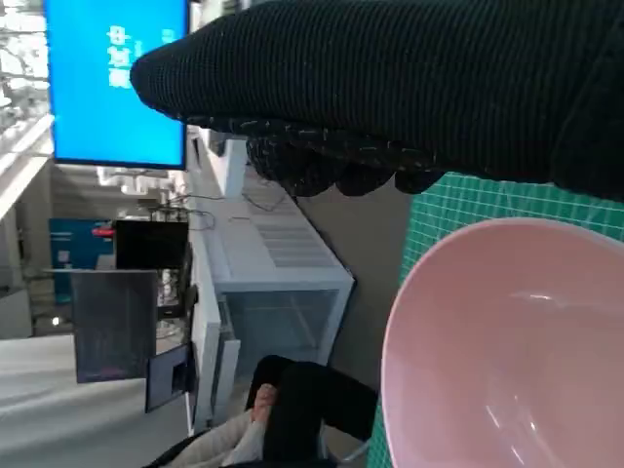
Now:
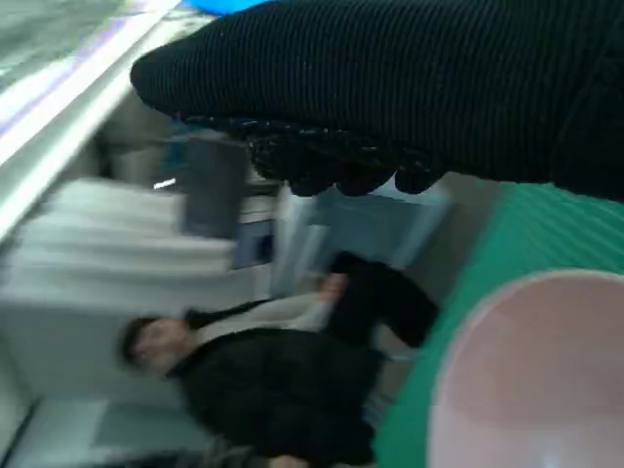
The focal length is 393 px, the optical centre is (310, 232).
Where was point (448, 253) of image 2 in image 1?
[365, 331]
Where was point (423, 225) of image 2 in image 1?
[336, 308]
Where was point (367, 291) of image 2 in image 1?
[297, 397]
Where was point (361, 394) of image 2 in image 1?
out of view
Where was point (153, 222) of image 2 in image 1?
[43, 374]
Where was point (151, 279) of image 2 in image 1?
[47, 446]
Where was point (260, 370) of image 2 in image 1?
out of view
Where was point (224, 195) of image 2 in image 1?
[126, 328]
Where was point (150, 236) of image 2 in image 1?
[41, 392]
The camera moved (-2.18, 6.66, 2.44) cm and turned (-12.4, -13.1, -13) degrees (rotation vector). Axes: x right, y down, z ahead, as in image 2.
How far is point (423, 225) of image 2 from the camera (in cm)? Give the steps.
In image 1: (336, 308)
Lens distortion: small
With the camera's turn undone = (336, 308) rotated by (12.4, 13.1, 13) degrees = (419, 238)
Parallax in y = 238 − 225 = 13 px
Pixels from centre = 238 − 232 = 6 px
Depth = (focal length × move down − pixels from centre × move ahead) ÷ parallax = (393 × 6.66 − 6 × 2.44) ÷ 13 = (2617.38 − 14.64) ÷ 13 = 2602.74 ÷ 13 = 200.2 cm
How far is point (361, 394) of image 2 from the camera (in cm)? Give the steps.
In image 1: out of view, so can't triangulate
Depth ≈ 120.1 cm
